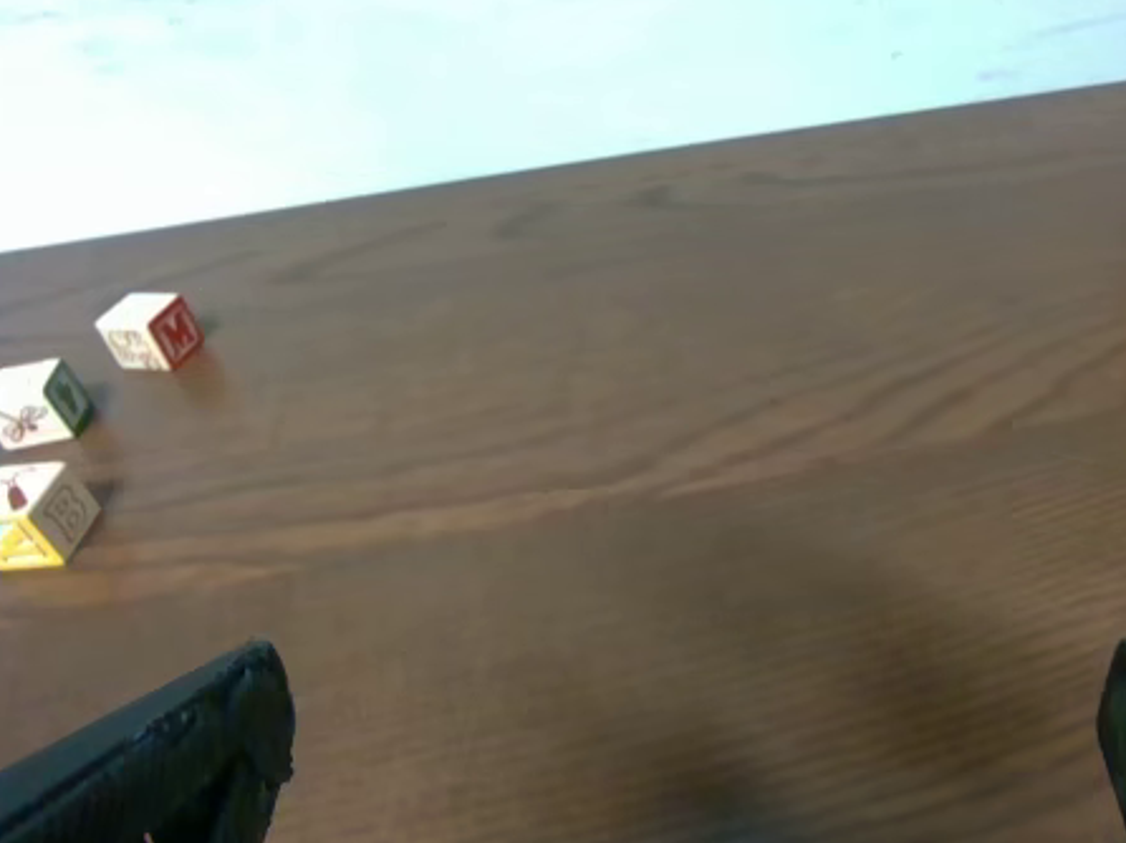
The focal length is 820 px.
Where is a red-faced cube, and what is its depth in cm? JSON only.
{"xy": [147, 329], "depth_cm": 40.7}
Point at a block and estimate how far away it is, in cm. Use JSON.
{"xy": [23, 518], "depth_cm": 30.9}
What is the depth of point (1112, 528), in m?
0.302
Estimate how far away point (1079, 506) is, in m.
0.311
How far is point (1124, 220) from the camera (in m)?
0.471
